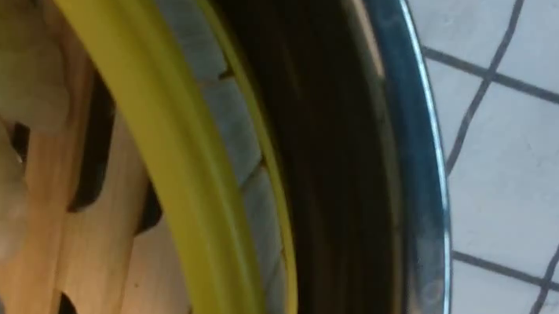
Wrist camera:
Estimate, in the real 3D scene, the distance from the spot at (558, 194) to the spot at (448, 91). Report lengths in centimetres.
4.0 cm
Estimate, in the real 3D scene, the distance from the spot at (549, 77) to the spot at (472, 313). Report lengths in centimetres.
6.6 cm
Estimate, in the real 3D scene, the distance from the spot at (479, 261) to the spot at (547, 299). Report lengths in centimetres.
2.2 cm
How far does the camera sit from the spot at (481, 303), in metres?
0.197 m
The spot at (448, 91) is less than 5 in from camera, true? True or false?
false
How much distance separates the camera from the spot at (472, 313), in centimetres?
19.8 cm
